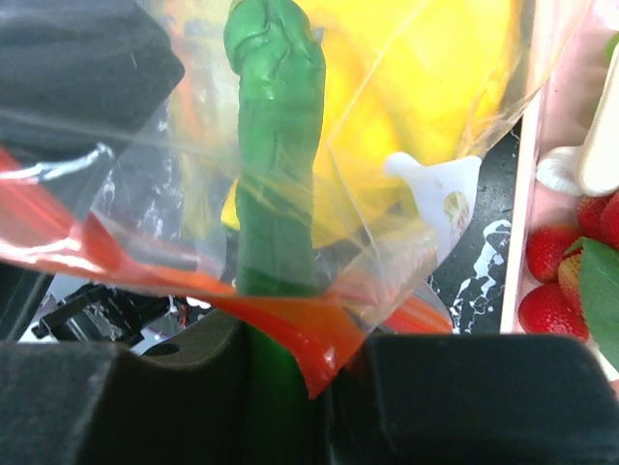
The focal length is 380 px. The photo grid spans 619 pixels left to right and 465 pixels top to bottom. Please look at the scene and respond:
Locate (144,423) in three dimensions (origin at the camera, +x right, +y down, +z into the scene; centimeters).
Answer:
(-1.6, 1.8, 3.6)

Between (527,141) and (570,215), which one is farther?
(570,215)

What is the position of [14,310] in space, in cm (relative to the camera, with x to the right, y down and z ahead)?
(-6.3, 1.6, 8.1)

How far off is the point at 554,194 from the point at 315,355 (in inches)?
9.30

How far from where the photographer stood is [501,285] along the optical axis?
286 mm

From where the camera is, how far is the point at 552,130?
9.06 inches

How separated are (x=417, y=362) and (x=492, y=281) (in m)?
0.287

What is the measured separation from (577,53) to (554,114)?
0.033 metres

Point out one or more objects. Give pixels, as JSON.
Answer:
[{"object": "single long green toy vegetable", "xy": [276, 145]}]

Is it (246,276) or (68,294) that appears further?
(68,294)

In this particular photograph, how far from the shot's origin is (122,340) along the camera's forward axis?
1.296 feet

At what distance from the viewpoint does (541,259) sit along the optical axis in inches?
9.18

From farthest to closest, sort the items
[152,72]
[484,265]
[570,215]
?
[484,265]
[570,215]
[152,72]

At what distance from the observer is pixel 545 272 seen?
0.760ft

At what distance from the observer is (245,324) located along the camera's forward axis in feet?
0.294

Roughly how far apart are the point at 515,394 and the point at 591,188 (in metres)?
0.206

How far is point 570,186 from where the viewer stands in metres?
0.230

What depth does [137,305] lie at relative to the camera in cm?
43.2
